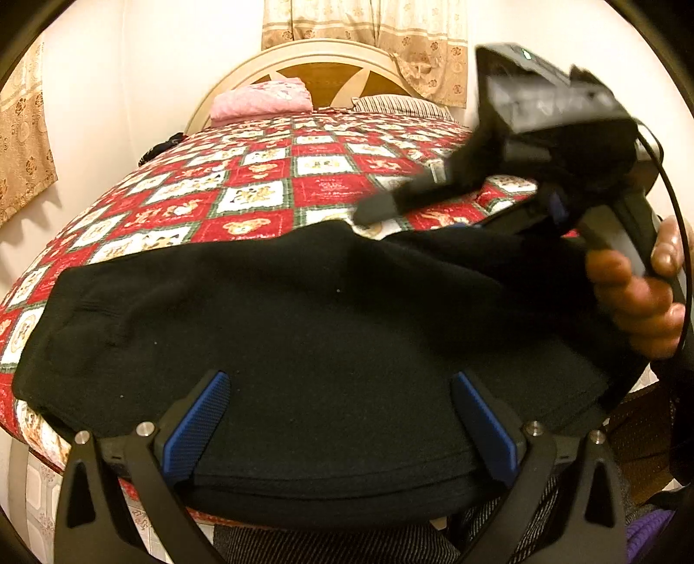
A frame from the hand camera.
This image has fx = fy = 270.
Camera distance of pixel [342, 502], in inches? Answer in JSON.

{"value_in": 2.5}

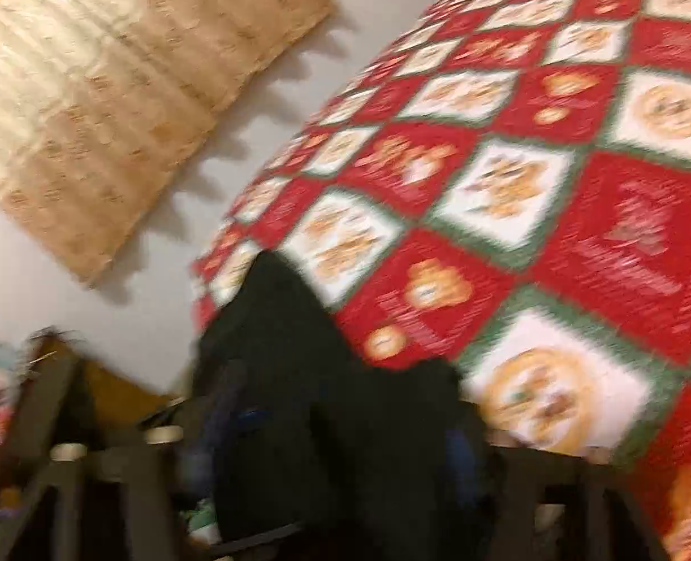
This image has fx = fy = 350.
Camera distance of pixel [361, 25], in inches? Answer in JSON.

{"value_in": 48.1}

